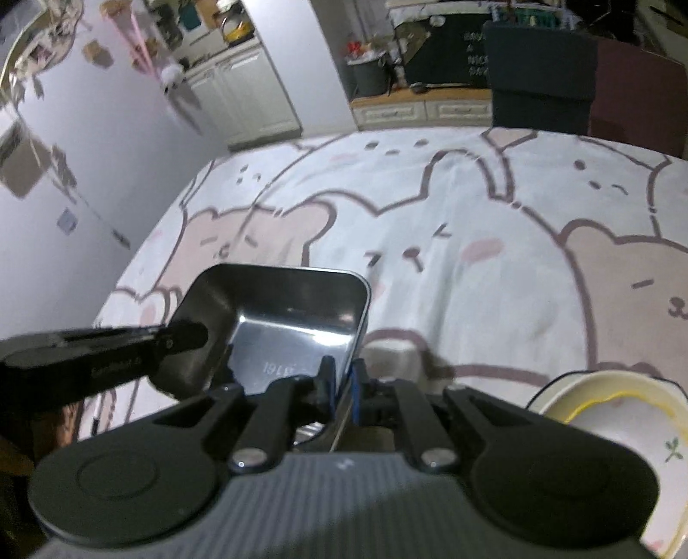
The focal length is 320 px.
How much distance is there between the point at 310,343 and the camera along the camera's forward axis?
0.204m

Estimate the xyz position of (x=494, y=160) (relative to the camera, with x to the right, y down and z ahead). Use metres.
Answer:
(0.217, -0.191, 0.399)

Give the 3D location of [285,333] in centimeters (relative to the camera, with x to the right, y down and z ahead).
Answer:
(-4.0, 2.8, 21.2)

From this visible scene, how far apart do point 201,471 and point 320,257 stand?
347 mm

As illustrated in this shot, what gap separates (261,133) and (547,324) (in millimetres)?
2635

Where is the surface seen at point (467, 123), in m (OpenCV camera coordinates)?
(0.782, -1.078, 1.731)

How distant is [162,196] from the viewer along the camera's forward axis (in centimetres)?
90.7

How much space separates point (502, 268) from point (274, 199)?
36.2 cm

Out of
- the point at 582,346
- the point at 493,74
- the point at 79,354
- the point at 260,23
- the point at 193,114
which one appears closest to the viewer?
the point at 79,354

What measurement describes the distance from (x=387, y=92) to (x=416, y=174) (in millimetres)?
1801

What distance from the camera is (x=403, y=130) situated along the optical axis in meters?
0.511

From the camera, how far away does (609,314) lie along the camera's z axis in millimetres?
231

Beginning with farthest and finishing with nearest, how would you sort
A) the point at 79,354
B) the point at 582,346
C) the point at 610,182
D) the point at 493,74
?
the point at 493,74 → the point at 610,182 → the point at 582,346 → the point at 79,354

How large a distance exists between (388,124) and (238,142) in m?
1.354

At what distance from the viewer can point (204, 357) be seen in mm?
203

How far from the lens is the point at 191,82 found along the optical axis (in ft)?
6.489

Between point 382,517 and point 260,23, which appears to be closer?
point 382,517

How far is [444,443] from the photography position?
0.060m

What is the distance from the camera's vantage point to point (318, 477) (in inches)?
2.03

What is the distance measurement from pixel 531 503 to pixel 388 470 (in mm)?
28

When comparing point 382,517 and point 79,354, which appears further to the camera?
point 79,354

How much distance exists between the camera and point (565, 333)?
0.790ft

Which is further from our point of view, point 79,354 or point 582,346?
point 582,346
